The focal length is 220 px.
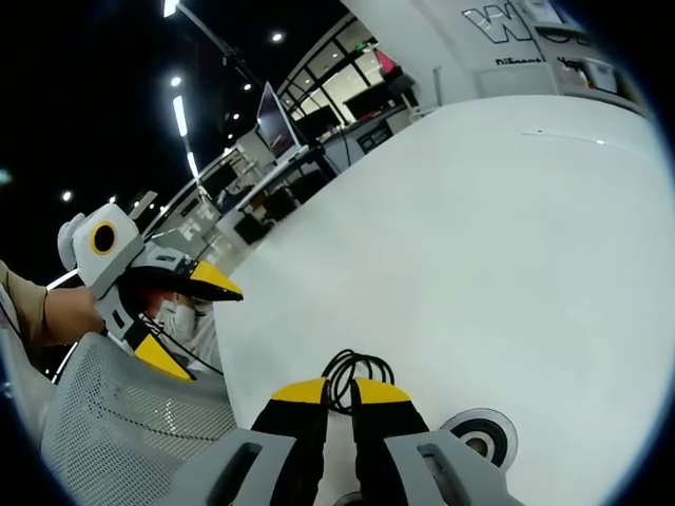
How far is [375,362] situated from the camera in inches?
5.55

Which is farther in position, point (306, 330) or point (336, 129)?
point (336, 129)

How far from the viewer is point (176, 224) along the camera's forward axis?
357.1cm

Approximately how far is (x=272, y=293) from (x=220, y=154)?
16.103ft

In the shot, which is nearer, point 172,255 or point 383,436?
point 383,436

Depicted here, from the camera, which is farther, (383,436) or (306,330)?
(306,330)

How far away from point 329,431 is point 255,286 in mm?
268

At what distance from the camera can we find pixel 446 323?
0.436 feet

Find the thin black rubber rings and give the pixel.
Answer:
[353,371]

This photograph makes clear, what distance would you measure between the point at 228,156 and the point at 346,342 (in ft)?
15.69

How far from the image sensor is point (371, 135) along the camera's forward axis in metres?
1.77

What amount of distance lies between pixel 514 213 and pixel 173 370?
0.30 m

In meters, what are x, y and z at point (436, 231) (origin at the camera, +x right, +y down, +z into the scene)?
(0.093, -0.035, 0.202)

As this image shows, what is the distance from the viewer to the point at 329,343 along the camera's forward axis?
176 millimetres

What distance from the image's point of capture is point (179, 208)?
356.2cm

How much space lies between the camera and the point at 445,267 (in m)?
0.17

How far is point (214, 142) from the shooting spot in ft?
11.02

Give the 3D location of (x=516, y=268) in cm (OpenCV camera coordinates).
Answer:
(12.7, 0.1, 12.5)
